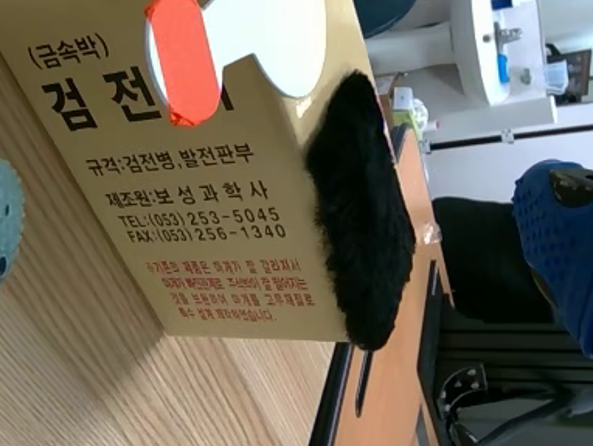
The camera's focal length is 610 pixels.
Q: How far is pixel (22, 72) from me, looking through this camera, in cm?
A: Somewhere near 21.1 cm.
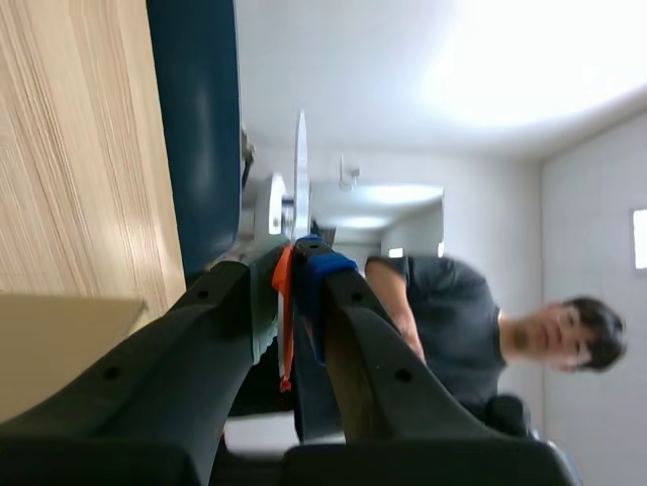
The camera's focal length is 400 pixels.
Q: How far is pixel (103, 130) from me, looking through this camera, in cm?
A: Somewhere near 32.9 cm.
